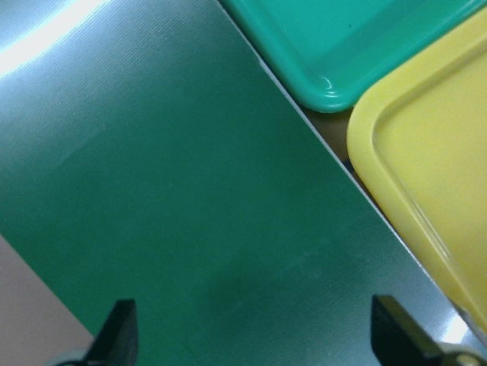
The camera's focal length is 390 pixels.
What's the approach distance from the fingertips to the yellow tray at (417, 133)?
Roughly 0.093 meters.
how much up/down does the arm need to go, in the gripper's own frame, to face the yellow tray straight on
Up 0.069 meters.
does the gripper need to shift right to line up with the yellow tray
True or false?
True.
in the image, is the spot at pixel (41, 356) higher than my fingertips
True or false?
False.
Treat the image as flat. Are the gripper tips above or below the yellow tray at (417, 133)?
Below.
